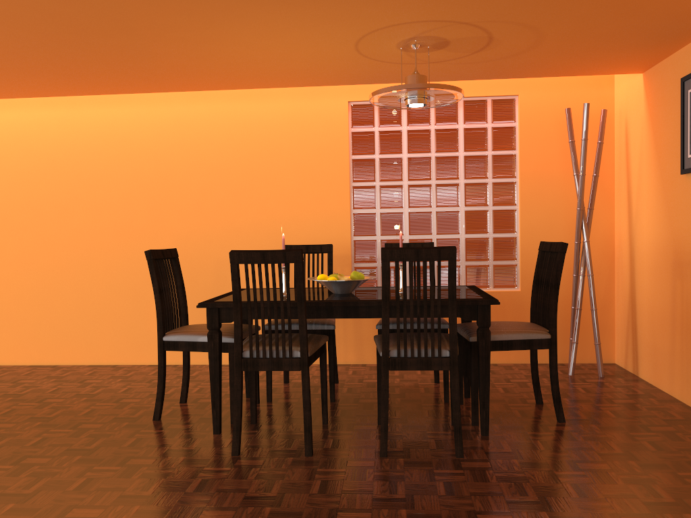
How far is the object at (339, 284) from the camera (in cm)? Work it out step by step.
Edges: (314, 281), (372, 280)
Actual size: about 27.3 cm
Size in pixels = sqrt((372 - 314)^2 + (281 - 280)^2) = 58 px
Focal length: about 600 px
Depth = focal length * actual size / size in pixels = 600 * 27.3 / 58 = 282.4 cm
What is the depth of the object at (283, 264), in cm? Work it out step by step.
Edges: (282, 227), (283, 294)
Actual size: about 31.1 cm
Size in pixels = sqrt((283 - 282)^2 + (294 - 227)^2) = 67 px
Depth = focal length * actual size / size in pixels = 600 * 31.1 / 67 = 278.5 cm
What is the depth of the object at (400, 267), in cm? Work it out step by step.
Edges: (401, 229), (401, 291)
Actual size: about 29.1 cm
Size in pixels = 291 - 229 = 62 px
Depth = focal length * actual size / size in pixels = 600 * 29.1 / 62 = 281.6 cm
